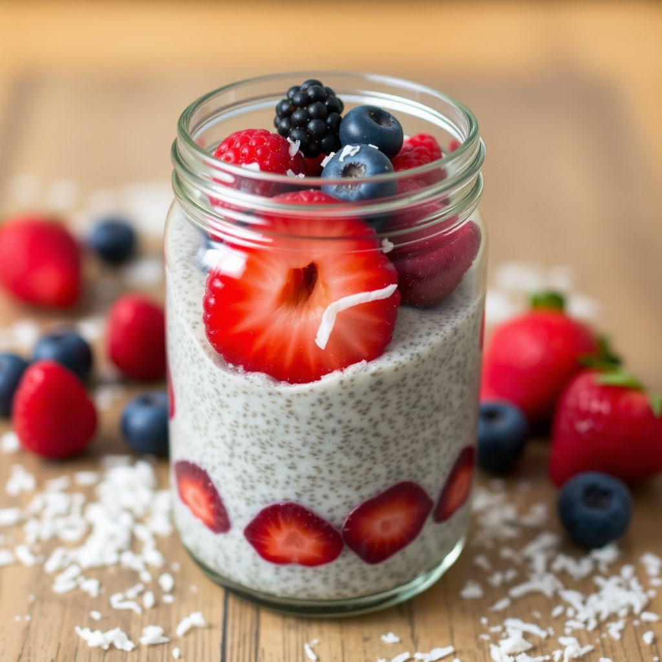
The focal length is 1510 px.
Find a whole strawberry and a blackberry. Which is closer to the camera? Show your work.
Whole strawberry: pixel (536, 357), depth ≈ 45.9 cm
Blackberry: pixel (310, 117), depth ≈ 36.0 cm
Depths: 36.0 < 45.9
Closer: blackberry
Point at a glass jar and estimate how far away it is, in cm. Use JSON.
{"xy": [324, 359], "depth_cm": 34.1}
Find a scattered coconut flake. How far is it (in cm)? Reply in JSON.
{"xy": [343, 306], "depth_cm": 33.6}
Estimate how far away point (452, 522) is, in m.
0.392
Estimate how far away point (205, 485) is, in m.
0.378
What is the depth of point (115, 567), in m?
0.403
